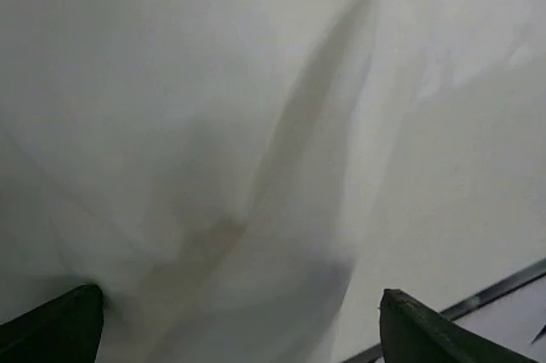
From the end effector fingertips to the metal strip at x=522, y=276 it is 26.6 cm.
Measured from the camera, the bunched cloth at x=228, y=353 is 20.2 cm away.
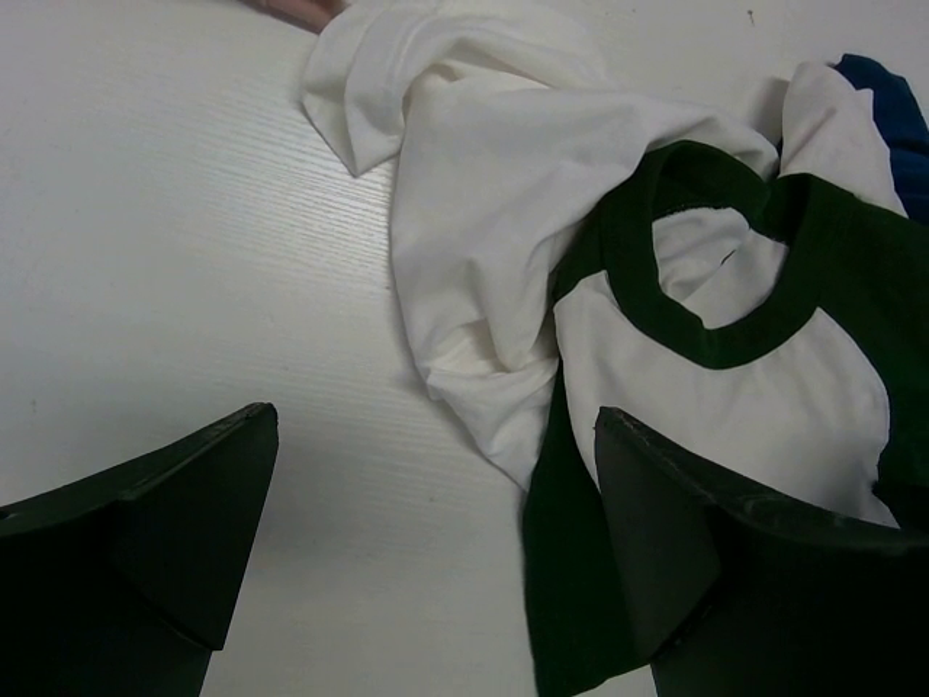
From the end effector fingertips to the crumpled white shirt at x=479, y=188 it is 17.9 cm.
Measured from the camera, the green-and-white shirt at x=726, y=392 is 32.2 cm away.
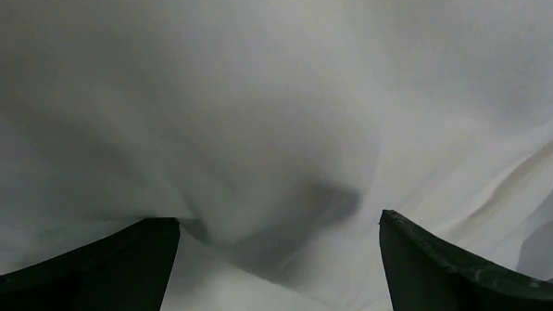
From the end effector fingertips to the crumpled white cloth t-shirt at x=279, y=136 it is 3.3 cm.
